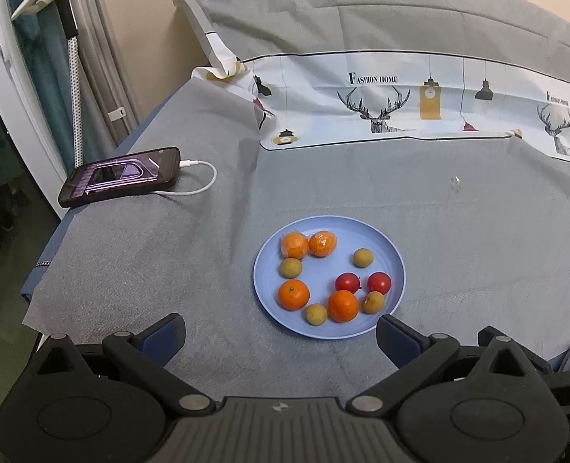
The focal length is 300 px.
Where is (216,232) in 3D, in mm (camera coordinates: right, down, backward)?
(-88, 1, -376)

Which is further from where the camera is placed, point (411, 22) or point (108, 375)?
point (411, 22)

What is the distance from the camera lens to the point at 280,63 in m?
0.623

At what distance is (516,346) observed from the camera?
71mm

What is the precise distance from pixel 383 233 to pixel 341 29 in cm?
50.0

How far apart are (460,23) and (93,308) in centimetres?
89.5

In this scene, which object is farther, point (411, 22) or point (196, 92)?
point (411, 22)

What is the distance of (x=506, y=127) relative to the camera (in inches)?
23.94

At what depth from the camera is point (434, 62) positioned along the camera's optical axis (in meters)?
0.581

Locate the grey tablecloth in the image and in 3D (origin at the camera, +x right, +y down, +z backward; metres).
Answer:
(173, 266), at (-0.115, 0.035, -0.285)

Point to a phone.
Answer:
(121, 176)

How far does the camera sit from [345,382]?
11.59 inches

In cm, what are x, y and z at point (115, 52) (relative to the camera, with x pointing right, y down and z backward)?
(-57.4, -62.1, -74.3)

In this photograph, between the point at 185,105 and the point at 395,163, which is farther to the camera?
the point at 395,163

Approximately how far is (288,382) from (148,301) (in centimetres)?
17.4

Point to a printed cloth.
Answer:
(410, 100)

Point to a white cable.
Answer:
(214, 173)

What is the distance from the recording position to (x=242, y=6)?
0.553 meters

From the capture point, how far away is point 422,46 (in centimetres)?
56.3

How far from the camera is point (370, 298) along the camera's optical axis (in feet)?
1.105

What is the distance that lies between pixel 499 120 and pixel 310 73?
54.9cm
